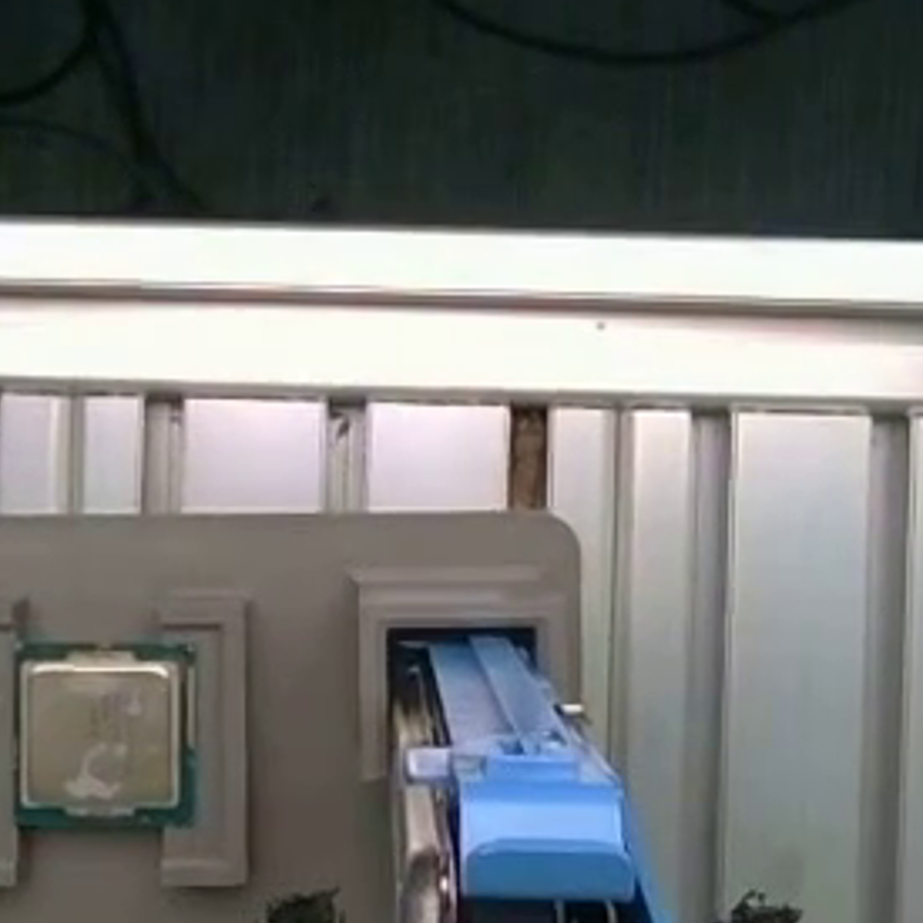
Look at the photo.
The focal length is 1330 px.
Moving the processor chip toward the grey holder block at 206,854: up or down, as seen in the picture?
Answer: Down
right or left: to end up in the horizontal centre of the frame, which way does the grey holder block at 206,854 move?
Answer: Right
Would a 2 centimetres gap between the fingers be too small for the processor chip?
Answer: Yes
